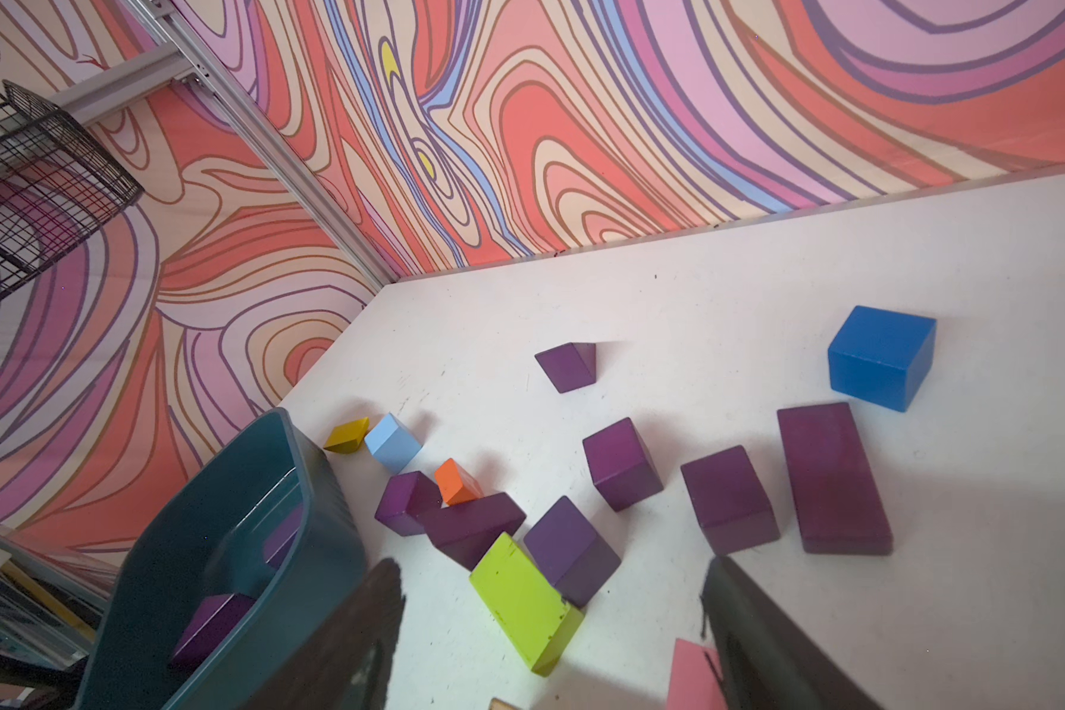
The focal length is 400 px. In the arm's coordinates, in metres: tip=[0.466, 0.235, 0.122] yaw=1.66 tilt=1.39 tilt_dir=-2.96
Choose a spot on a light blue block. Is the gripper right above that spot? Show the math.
Light blue block: pixel (390, 443)
Going straight down, the gripper lands at: (658, 685)
Offset right in the image ~ -0.195 m
Offset up in the image ~ 0.174 m
Image right, in the arm's axes = (cos(yaw), sin(yaw)) = (cos(1.66), sin(1.66)) = (-0.089, 0.996)
Image up, in the arm's axes = (-sin(yaw), cos(yaw)) = (-0.996, -0.089)
Move = offset right * image right + offset up * image up = -0.195 * (-0.089, 0.996) + 0.174 * (-0.996, -0.089) = (-0.156, -0.210) m
Target = tip + move = (0.466, 0.235) + (-0.156, -0.210) = (0.310, 0.025) m
Distance to move = sqrt((-0.156)**2 + (-0.210)**2) = 0.262 m
Lined up (within 0.02 m)? 0.262 >= 0.02, so no
